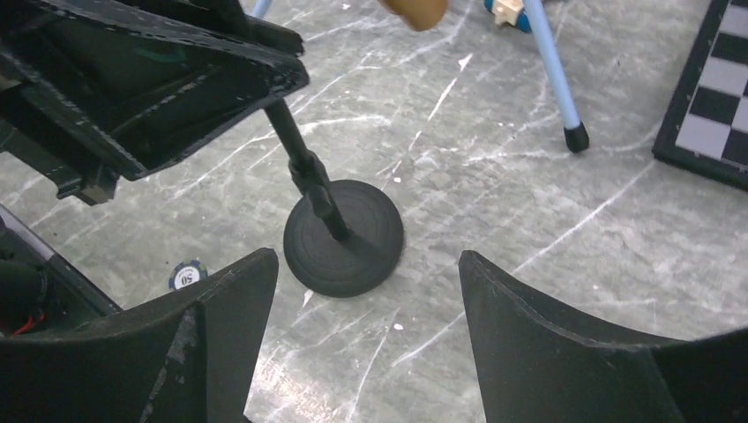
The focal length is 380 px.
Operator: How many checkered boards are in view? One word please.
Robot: One
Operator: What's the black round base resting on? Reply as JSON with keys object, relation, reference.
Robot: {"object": "black round base", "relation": "on", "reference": "grey marbled surface"}
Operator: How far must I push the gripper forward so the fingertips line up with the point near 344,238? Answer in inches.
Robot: 5.0
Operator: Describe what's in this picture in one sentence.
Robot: Dark gripper fingers reach over a grey marbled surface with a black stand on a round base, light blue legs with a black tip, and part of a black and white checkered board.
